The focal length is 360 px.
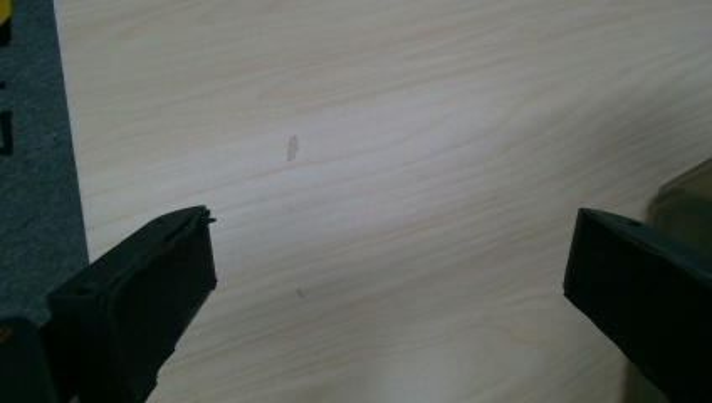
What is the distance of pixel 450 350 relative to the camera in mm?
178

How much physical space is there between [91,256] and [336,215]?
12.1 centimetres

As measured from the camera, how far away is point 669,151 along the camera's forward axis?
23.5cm

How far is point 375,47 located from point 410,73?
0.029 m

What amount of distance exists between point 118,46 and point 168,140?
75 millimetres

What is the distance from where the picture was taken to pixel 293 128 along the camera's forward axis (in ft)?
0.689

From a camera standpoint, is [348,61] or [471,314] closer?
[471,314]

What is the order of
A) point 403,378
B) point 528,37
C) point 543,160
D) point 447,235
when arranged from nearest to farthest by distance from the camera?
1. point 403,378
2. point 447,235
3. point 543,160
4. point 528,37

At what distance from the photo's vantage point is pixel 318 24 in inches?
9.41

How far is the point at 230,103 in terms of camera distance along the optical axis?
211 mm

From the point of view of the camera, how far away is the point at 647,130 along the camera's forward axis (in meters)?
0.239

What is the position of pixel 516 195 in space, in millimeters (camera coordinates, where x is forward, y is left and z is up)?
(211, -95, 3)

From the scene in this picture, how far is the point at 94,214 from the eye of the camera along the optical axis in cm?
18.2

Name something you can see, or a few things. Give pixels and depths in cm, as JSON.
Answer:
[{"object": "box", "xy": [684, 197], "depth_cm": 20.5}]

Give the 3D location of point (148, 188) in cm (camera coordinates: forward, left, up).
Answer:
(18.9, 10.8, 0.6)

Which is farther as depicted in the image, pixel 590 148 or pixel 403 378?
pixel 590 148

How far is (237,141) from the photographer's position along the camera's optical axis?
20.4cm

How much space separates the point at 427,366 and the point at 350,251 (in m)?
0.067
